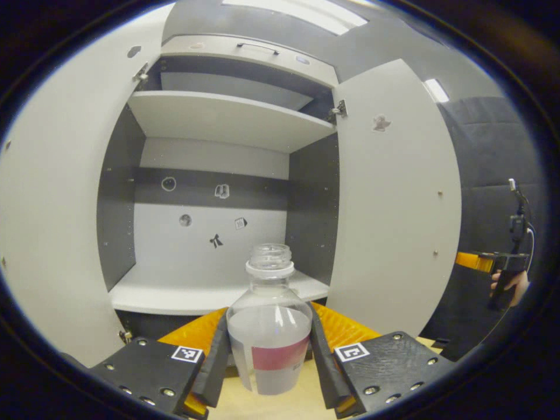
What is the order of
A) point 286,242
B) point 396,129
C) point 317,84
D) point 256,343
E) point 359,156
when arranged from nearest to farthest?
point 256,343 < point 396,129 < point 359,156 < point 317,84 < point 286,242

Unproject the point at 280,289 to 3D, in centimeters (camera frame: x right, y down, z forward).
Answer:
(0.1, 5.6, 10.8)

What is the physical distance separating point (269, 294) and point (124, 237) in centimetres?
45.8

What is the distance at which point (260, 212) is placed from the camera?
2.046ft

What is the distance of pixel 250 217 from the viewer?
60.7 cm

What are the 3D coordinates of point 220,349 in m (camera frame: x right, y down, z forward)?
(-0.032, 0.092, 0.075)

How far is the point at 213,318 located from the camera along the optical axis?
106 mm

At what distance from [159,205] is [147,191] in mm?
64

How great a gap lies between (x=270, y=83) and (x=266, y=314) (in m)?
0.610

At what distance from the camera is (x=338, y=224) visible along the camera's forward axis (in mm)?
409

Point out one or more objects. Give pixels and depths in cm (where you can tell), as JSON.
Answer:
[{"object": "bottle", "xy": [269, 335], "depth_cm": 8.6}, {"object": "wooden table", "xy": [291, 402]}, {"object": "cabinet", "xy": [216, 175], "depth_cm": 55.4}]

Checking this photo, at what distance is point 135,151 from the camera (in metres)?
0.371

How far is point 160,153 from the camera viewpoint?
0.468m

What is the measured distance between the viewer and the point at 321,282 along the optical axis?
45.3 cm

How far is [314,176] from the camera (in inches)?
21.24

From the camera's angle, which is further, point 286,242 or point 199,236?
point 286,242

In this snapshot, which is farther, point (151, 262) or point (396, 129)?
point (151, 262)

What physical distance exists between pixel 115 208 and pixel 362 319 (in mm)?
582
